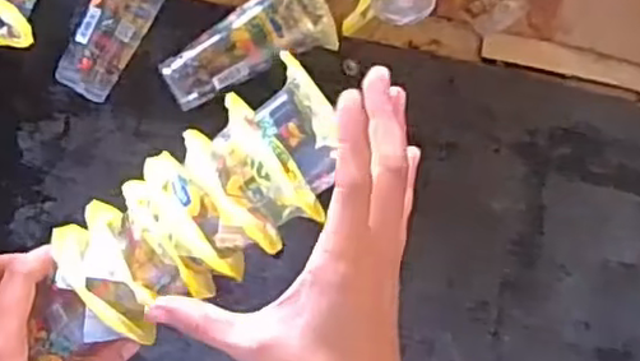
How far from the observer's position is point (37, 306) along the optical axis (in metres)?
0.378

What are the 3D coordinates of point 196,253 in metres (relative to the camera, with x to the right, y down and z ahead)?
(-0.059, 0.035, 0.369)

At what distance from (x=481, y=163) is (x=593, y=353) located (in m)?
0.164

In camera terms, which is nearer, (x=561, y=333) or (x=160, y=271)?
(x=160, y=271)

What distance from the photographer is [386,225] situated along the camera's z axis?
0.363 m

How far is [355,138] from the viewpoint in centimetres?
34.1

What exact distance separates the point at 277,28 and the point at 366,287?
266mm

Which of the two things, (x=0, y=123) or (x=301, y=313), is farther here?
(x=0, y=123)

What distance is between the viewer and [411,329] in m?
0.601

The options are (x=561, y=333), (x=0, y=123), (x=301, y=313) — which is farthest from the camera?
(x=561, y=333)

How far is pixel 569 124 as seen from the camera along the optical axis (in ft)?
2.149

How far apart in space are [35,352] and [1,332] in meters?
0.027

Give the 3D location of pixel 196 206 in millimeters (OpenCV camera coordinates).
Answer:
(-59, 12, 369)

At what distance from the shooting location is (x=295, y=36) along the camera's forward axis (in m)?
0.585

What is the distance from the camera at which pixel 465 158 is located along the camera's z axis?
62.9cm

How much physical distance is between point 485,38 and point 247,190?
351 millimetres

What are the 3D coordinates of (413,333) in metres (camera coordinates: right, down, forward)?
(0.068, 0.114, 0.600)

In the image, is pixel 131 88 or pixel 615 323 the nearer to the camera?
pixel 131 88

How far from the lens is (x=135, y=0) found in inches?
21.70

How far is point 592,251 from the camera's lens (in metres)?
0.644

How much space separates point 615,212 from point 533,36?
15.1 cm

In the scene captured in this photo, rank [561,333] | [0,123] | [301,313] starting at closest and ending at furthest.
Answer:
[301,313], [0,123], [561,333]

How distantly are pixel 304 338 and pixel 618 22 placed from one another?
0.456 m
